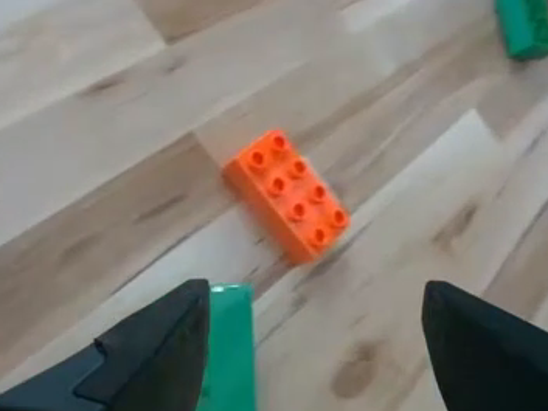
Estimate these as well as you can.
closer to camera: the spot at pixel (x=379, y=2) or the spot at pixel (x=292, y=300)?
The spot at pixel (x=292, y=300) is nearer the lens.

closer to camera: the spot at pixel (x=536, y=304) or the spot at pixel (x=258, y=287)?
The spot at pixel (x=258, y=287) is nearer the lens.

closer to camera: the spot at pixel (x=323, y=391) or the spot at pixel (x=452, y=404)?
The spot at pixel (x=452, y=404) is nearer the lens.

From the camera, how far is the spot at pixel (x=390, y=222)? (in centimetres)
It's about 29.3 cm away.

Any idea how far the spot at pixel (x=536, y=304) is from the spot at pixel (x=452, y=404)? (in centimetres)
I get 27.4 cm.

